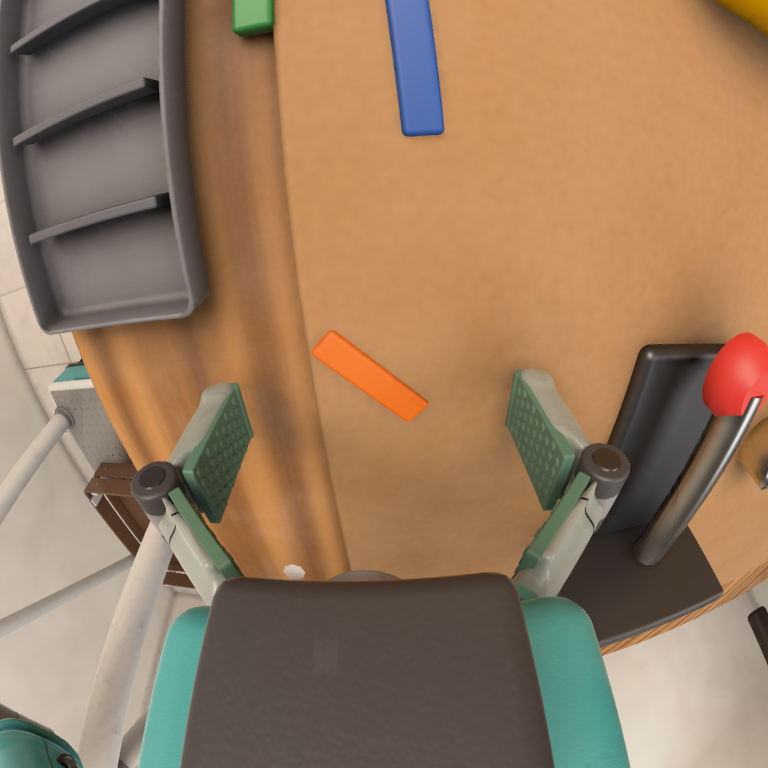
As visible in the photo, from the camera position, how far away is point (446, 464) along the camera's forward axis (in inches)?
6.80

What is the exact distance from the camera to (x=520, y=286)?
12.6cm

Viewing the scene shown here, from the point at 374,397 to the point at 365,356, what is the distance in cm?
1.8

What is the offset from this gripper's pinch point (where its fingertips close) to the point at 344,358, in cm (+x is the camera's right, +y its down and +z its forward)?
(-1.2, -1.6, 0.2)

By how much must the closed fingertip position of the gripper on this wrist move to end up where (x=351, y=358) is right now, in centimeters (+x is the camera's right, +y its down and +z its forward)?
(-0.9, -1.6, 0.2)

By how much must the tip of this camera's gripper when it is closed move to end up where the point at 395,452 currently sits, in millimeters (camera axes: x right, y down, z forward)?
(8, 23, 31)

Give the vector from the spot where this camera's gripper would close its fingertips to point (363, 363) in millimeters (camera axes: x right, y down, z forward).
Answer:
(-5, -14, 3)

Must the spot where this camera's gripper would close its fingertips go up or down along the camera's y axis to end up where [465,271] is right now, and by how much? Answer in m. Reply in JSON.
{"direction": "up", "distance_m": 0.044}

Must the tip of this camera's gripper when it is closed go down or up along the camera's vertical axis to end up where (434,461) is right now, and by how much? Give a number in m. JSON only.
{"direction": "down", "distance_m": 0.029}

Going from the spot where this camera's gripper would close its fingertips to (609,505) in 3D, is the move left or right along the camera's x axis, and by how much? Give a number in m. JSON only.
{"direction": "right", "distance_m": 0.064}

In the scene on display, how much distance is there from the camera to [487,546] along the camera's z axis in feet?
0.708

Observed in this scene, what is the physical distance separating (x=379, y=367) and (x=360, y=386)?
0.011 metres

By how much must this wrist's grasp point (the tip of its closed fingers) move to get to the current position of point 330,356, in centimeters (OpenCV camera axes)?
(-1.7, -1.7, 0.1)

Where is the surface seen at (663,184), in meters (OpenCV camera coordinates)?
(0.104, -0.074, 0.102)

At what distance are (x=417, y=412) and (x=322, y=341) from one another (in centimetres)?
4.8

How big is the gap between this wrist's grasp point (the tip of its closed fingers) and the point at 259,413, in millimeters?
57

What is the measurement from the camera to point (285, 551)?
222mm

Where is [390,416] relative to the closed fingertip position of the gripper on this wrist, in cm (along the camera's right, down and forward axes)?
(0.5, 0.6, 2.0)

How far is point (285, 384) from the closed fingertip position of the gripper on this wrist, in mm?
41

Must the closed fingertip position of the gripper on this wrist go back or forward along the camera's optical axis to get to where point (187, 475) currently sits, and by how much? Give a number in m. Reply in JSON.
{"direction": "back", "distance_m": 0.043}
